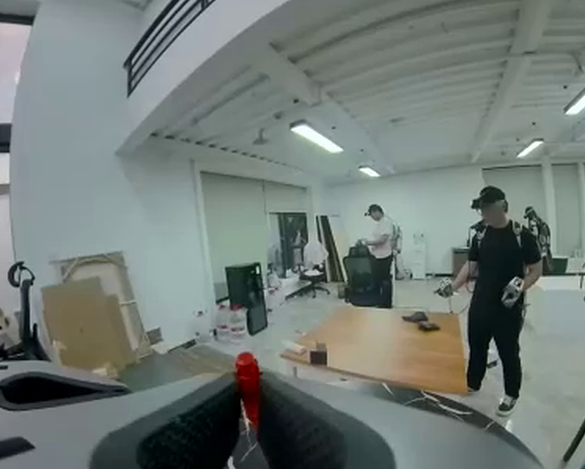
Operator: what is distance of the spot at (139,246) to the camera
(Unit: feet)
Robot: Approximately 8.4 feet.
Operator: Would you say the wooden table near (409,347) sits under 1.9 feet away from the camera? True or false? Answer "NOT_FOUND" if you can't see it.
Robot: False.
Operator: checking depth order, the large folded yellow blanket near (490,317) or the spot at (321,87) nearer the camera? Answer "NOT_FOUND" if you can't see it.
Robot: NOT_FOUND
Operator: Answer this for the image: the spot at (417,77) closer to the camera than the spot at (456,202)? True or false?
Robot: True.
